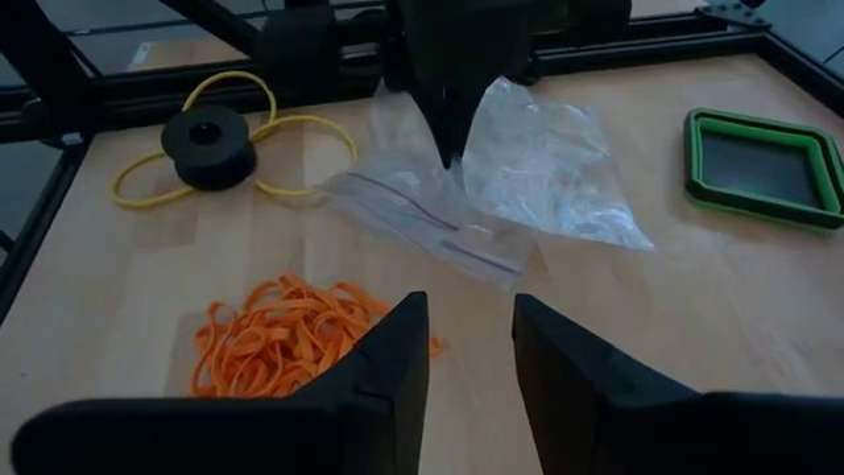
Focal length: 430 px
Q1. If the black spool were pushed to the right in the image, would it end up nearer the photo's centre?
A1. yes

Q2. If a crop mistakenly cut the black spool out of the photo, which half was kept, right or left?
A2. right

